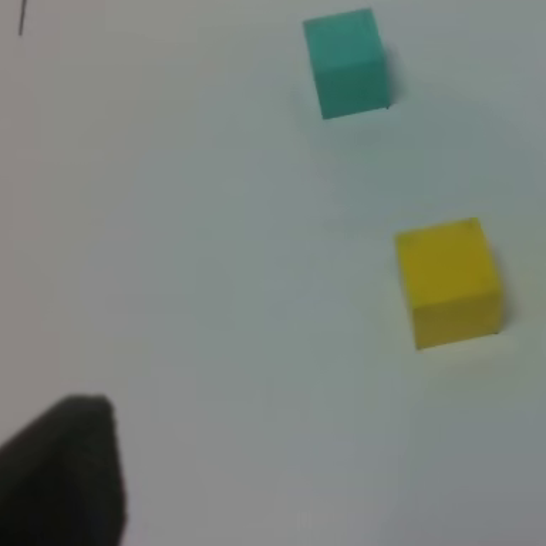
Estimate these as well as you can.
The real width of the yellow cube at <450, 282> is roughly 41 mm.
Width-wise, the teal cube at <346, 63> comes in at 40 mm.
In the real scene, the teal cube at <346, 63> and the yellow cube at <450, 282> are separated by 149 mm, point to point.
